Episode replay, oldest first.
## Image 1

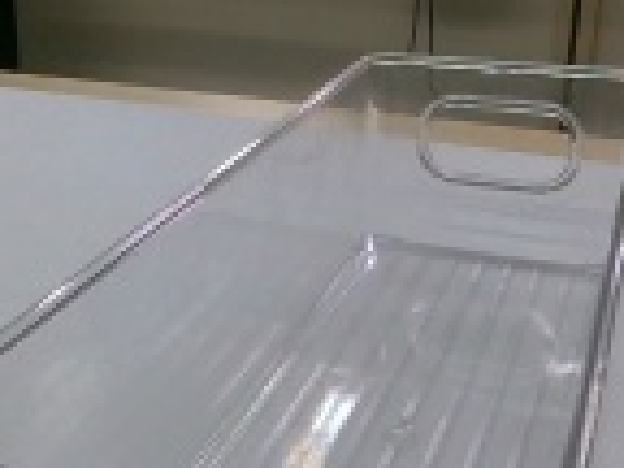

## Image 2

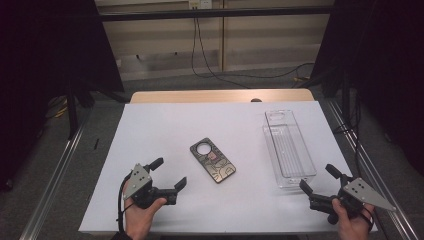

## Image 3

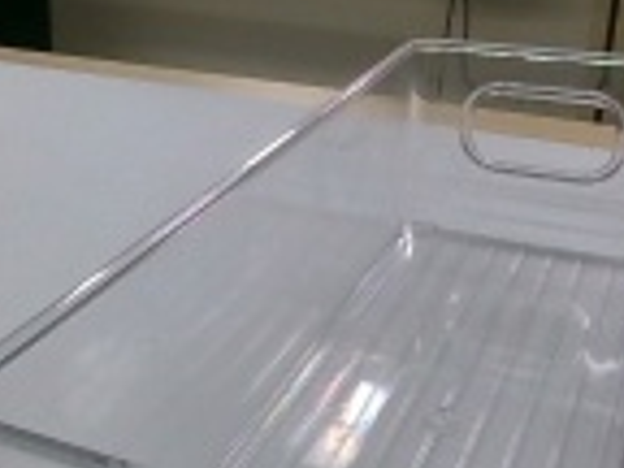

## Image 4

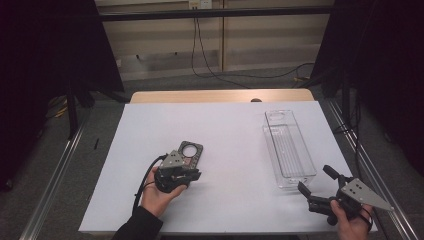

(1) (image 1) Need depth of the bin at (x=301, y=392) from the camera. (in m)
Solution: 0.275 m.
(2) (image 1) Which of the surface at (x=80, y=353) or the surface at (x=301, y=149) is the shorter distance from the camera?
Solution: Pretty sure it's the surface at (x=80, y=353).
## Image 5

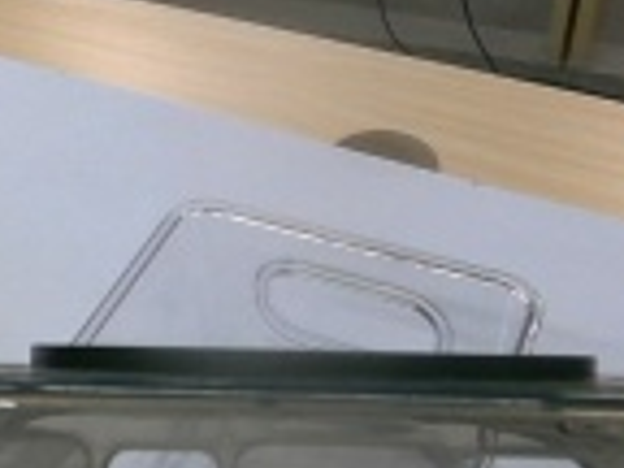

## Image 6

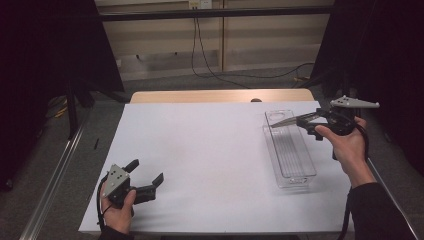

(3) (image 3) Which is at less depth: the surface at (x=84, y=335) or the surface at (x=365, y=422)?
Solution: The surface at (x=84, y=335) is closest.
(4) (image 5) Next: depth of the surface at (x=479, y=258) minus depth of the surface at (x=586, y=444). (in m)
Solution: It's 0.264 m deeper.
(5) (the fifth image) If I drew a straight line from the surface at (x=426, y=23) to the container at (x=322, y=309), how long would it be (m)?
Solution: They're about 1.492 m apart.
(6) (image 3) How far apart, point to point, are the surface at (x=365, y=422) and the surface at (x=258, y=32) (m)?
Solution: Best guess: 1.536 m.
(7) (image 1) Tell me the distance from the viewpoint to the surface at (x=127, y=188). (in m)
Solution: Somewhere near 0.422 m.
